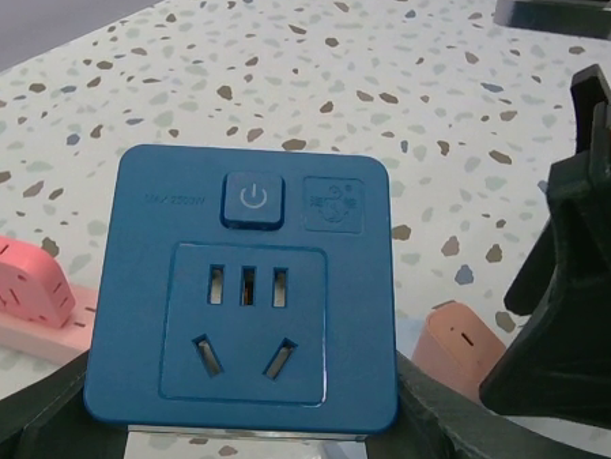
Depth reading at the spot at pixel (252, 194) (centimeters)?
Its depth is about 10.9 cm.
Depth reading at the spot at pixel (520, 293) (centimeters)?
Its depth is about 27.7 cm.
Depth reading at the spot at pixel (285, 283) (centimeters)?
Its depth is about 10.6 cm.
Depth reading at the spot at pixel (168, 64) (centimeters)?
Its depth is about 54.7 cm.
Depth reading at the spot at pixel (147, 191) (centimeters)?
Its depth is about 10.9 cm.
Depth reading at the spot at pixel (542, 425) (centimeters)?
Its depth is about 30.6 cm.
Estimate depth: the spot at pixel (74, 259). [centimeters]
37.7 cm, roughly.
